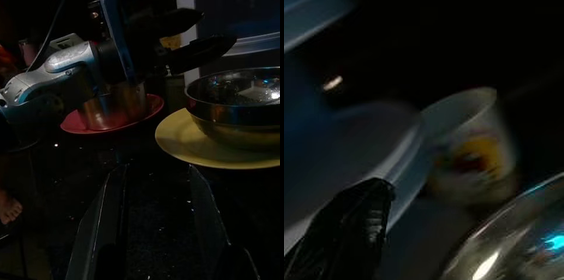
3D dist the small printed cup at [468, 142] to the point at [443, 272]:
6 inches
3D dist the point at [476, 140] to the point at [306, 272]:
12 inches
3D dist the point at [498, 140] to the point at [450, 185]:
2 inches
3D dist the point at [469, 195] to the point at [563, 216]:
6 inches
